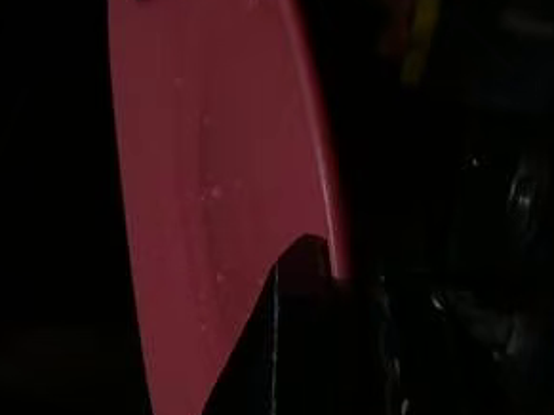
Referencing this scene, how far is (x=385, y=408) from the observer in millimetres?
78

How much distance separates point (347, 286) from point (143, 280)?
15.7 centimetres

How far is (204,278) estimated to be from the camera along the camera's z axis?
7.88 inches

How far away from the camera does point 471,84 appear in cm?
59.0

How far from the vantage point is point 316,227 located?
0.353 feet

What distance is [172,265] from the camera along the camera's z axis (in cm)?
22.0

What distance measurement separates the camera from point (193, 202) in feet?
0.658

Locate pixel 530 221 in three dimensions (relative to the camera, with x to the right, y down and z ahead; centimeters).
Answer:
(18.6, 1.0, 56.7)

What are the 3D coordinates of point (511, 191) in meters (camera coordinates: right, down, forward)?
(0.181, -0.013, 0.599)

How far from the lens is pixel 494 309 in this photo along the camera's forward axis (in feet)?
1.863

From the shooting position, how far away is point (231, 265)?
0.179 metres

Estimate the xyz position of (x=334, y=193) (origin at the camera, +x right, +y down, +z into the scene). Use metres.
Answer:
(0.008, -0.002, 0.103)

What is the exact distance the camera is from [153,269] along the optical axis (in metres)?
0.233
